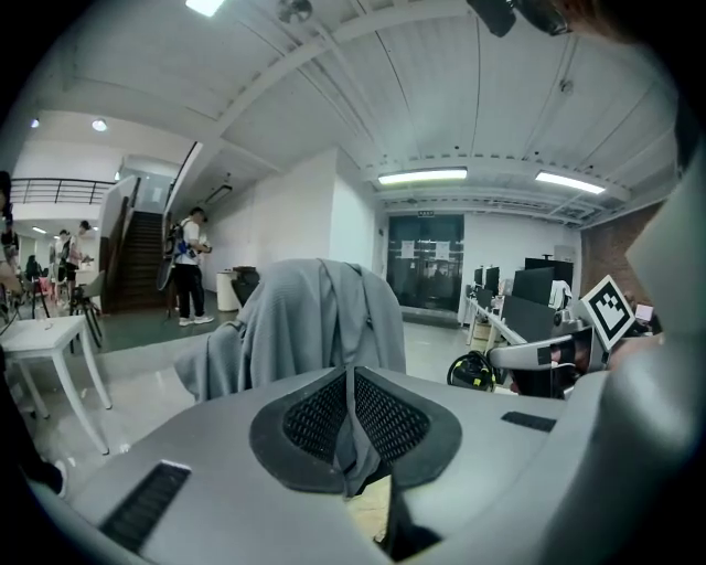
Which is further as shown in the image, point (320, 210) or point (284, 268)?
point (320, 210)

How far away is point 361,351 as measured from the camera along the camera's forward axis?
1.233 feet

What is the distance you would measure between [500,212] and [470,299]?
7.730 feet

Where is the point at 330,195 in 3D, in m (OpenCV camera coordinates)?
(-0.276, -1.173, 2.050)

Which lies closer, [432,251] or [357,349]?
[357,349]

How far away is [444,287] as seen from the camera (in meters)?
3.79

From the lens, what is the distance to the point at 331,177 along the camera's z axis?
203.6cm

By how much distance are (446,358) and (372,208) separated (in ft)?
9.90

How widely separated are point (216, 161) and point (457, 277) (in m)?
5.47

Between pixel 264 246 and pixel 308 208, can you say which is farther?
pixel 264 246

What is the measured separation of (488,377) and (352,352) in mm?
1471

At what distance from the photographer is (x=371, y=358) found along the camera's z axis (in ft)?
1.24

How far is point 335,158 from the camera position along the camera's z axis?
1.99 metres

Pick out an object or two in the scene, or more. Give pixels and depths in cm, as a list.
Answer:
- garment (313, 321): 29.7 cm

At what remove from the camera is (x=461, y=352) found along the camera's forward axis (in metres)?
2.29

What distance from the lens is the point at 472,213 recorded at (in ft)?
10.74

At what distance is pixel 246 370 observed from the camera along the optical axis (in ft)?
0.70

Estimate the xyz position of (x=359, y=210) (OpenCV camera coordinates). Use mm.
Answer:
(133, -1266, 2703)
